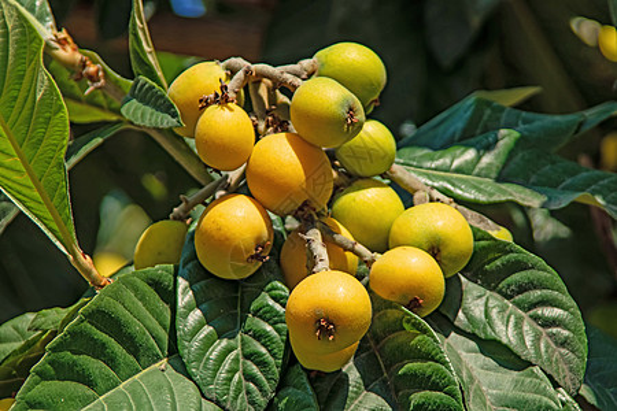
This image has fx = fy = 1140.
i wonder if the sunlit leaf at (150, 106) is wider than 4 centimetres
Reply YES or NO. NO
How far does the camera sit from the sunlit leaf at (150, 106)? Estimated at 54 centimetres.
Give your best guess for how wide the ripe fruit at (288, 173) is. That'd be about 4 centimetres.
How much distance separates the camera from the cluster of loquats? It's about 51 centimetres away.
